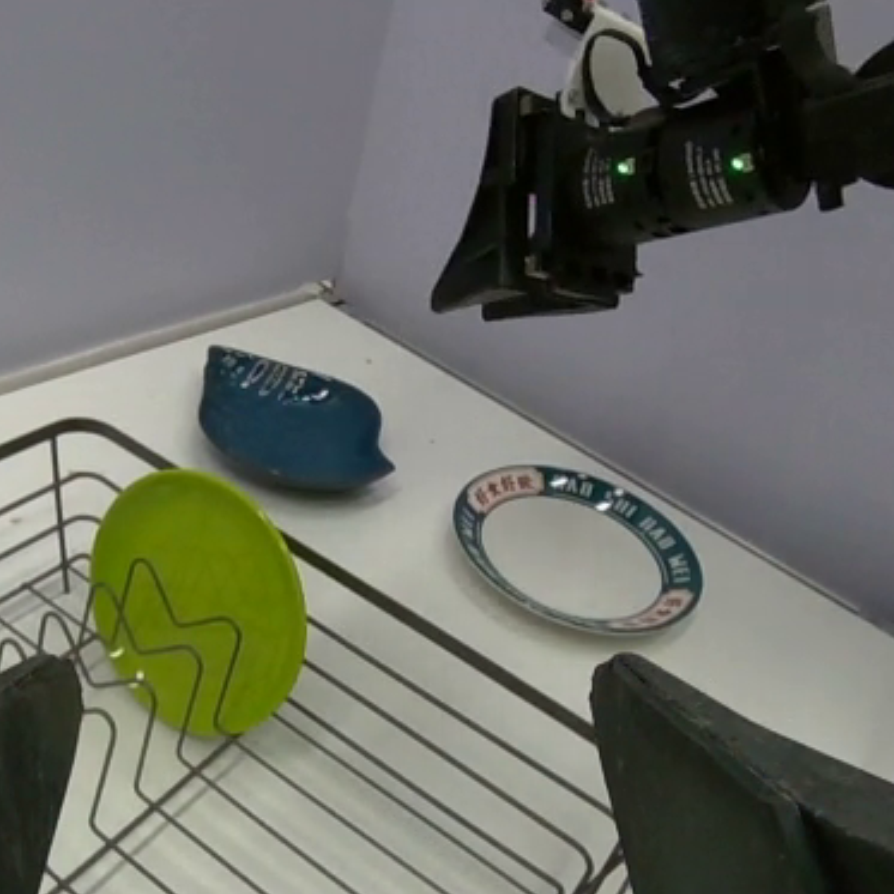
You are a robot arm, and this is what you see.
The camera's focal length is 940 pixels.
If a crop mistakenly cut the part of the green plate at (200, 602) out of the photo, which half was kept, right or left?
right
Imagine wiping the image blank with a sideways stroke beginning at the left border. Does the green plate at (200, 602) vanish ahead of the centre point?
yes
